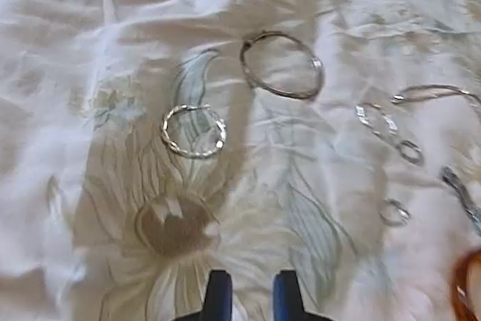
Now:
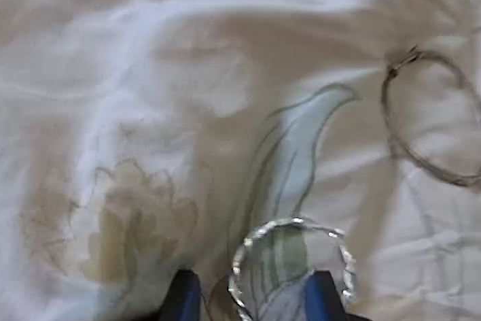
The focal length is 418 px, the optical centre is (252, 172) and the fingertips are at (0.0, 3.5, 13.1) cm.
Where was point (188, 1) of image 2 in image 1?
[132, 19]
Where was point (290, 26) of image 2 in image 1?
[182, 25]
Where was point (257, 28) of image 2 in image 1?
[166, 27]
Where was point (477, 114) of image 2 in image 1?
[312, 62]
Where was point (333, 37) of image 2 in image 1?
[206, 27]
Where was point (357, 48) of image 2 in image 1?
[222, 32]
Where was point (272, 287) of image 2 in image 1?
[195, 135]
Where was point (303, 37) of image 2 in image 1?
[190, 28]
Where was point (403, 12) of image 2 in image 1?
[252, 11]
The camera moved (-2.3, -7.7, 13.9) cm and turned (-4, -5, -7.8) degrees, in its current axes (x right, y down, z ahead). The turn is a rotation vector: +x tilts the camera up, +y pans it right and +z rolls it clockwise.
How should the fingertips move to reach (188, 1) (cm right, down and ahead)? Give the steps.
In image 1: (132, 19)
Lens distortion: too large to triangulate
Depth by eye ≈ 13.9 cm
Right of the camera ≈ -2.3 cm
Down from the camera ≈ -6.1 cm
From the fingertips = (right, down, depth) − fingertips = (-2.3, -6.1, 13.9) − (0.0, 3.5, 13.1) = (-2.3, -9.6, 0.8) cm
Between the fingers? no
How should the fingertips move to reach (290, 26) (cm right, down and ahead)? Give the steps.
In image 1: (182, 25)
Lens distortion: too large to triangulate
Depth by eye ≈ 14.4 cm
Right of the camera ≈ 1.4 cm
Down from the camera ≈ -5.3 cm
From the fingertips = (right, down, depth) − fingertips = (1.4, -5.3, 14.4) − (0.0, 3.5, 13.1) = (1.4, -8.8, 1.3) cm
Between the fingers? no
